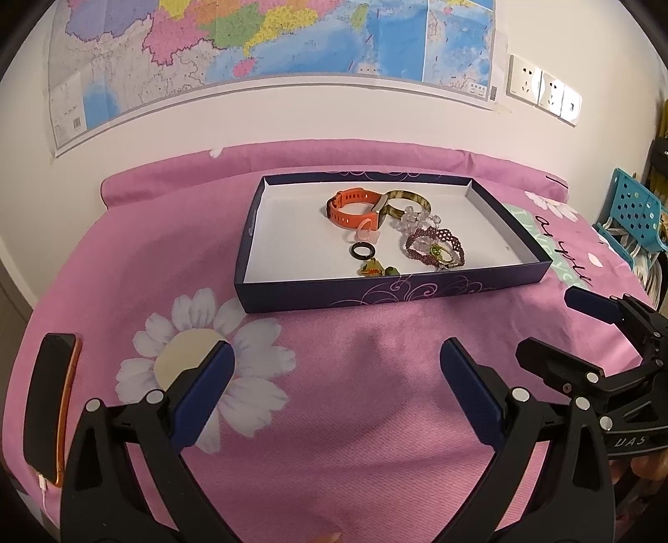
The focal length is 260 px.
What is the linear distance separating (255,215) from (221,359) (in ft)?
0.583

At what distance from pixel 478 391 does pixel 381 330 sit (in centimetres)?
10.5

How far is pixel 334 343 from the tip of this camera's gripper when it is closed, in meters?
0.041

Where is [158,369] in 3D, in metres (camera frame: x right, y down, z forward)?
(-0.126, 0.071, 0.139)

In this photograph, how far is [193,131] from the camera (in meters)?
0.329

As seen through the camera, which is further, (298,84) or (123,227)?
(298,84)

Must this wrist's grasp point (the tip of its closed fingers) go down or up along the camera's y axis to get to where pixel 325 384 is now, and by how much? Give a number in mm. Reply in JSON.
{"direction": "down", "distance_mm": 35}

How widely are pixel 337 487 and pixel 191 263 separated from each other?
0.713ft

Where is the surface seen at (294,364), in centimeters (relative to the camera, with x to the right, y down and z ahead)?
(-2.7, 6.0, 15.6)

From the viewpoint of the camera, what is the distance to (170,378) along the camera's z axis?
5.38 inches

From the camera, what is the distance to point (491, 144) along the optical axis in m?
0.384

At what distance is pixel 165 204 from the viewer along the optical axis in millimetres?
299

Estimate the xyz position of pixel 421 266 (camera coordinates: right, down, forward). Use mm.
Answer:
(78, -3, 225)

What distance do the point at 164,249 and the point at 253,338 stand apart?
0.514ft

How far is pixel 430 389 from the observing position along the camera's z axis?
14.4 cm

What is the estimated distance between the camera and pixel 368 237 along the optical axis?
24.3cm

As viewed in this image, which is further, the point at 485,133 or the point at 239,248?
the point at 485,133

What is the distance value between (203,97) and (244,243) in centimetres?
29.6

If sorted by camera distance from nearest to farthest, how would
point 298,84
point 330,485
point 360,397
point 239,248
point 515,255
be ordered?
point 330,485 < point 360,397 < point 239,248 < point 515,255 < point 298,84

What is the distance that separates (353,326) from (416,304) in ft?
0.178

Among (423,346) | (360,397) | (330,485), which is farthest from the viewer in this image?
(423,346)

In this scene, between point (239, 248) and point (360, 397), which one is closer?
point (360, 397)

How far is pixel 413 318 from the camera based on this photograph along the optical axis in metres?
0.184

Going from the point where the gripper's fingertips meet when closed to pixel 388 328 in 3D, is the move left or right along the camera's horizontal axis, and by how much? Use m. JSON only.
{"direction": "right", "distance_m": 0.038}

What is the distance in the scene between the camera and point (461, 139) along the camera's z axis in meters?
0.381

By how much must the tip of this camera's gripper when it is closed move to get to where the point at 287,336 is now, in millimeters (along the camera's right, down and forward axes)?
(-33, 11, 40)

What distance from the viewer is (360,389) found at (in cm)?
14.5
